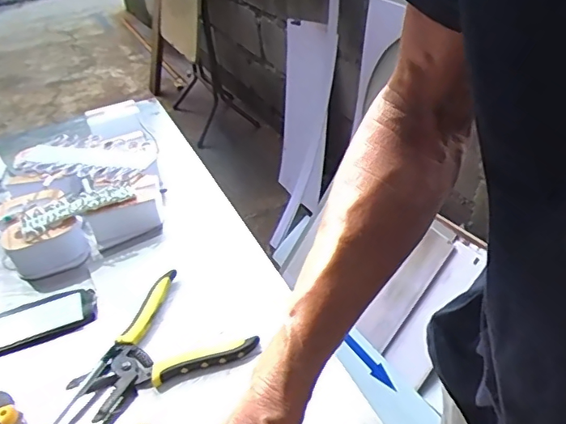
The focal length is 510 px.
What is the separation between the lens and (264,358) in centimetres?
34.9

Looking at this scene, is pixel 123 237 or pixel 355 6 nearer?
pixel 123 237

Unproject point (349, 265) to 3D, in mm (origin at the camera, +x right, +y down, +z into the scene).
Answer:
(46, 37, 356)

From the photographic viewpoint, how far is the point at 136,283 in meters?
0.649

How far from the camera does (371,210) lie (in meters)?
0.362

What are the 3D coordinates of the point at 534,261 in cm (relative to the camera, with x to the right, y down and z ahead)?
(14.0, 2.8, 28.7)

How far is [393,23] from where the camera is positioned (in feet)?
4.469

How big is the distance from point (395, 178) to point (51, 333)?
1.267ft

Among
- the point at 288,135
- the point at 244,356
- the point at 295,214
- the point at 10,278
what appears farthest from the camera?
the point at 288,135

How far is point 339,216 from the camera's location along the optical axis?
5.247ft

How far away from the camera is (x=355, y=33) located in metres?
1.567

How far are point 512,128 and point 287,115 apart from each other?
6.086 ft

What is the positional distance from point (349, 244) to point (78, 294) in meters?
0.352

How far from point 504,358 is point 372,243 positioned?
4.44 inches

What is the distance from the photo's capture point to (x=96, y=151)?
73.7cm

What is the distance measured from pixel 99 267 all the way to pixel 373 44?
1.038m

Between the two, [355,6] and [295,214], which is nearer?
[355,6]

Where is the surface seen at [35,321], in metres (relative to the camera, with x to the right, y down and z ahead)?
(-0.273, 0.121, 0.565)

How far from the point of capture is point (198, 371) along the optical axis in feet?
1.551

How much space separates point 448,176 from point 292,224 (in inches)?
54.19

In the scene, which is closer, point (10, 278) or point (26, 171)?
point (10, 278)

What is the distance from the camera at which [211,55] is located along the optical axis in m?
2.519

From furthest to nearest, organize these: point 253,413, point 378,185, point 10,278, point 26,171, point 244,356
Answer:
point 26,171 > point 10,278 > point 244,356 > point 378,185 > point 253,413
